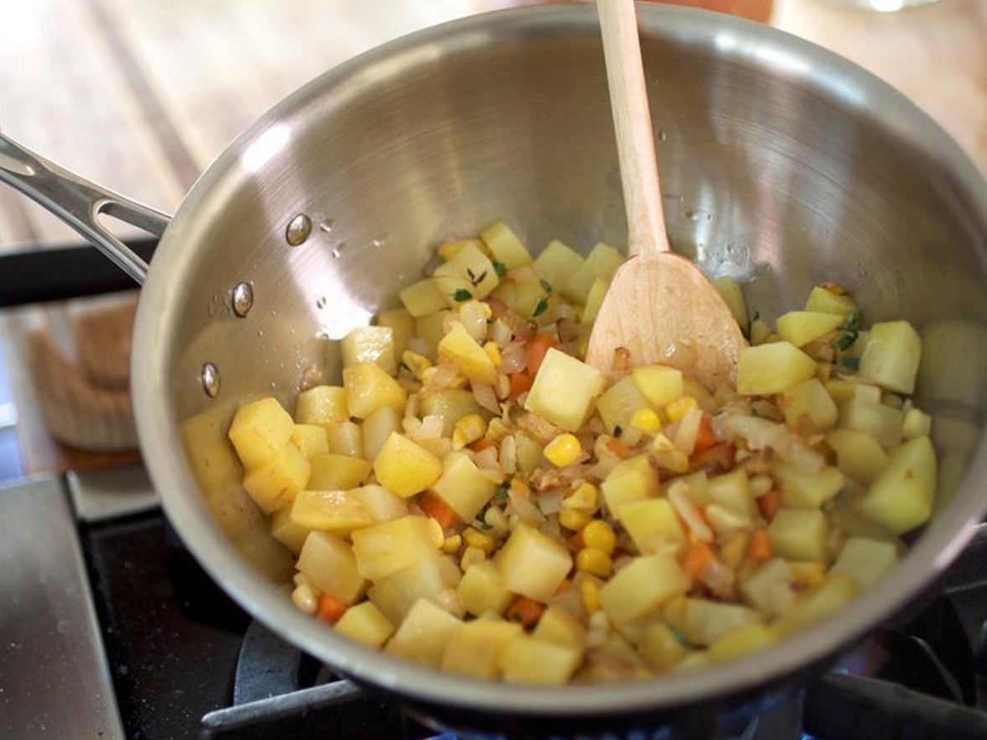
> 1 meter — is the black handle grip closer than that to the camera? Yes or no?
Yes.
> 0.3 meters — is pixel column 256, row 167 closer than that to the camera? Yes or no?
No.
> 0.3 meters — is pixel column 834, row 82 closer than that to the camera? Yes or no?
No.
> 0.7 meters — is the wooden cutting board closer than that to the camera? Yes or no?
No.
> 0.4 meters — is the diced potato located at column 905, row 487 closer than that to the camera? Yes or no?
No.
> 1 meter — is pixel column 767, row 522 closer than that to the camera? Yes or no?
Yes.
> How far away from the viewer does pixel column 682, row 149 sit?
Estimated at 0.723 meters.
